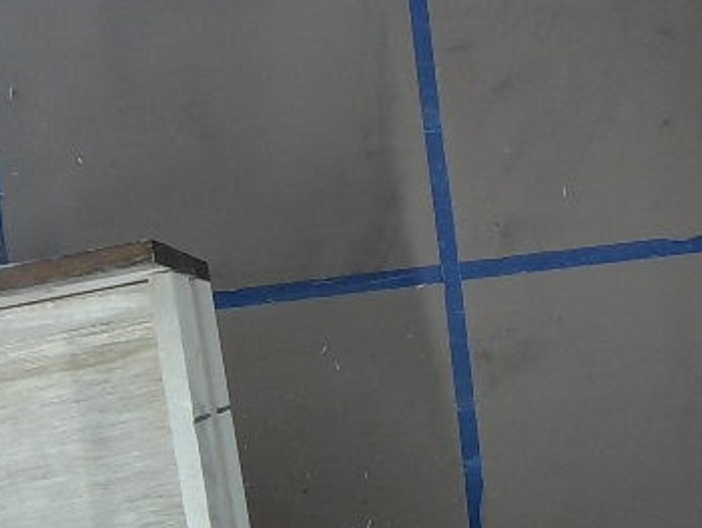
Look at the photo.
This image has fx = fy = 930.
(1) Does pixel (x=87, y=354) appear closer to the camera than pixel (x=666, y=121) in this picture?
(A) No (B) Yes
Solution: (B) Yes
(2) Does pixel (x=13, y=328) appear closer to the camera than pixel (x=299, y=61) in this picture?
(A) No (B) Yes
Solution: (B) Yes
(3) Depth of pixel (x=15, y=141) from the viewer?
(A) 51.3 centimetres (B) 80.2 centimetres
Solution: (A) 51.3 centimetres
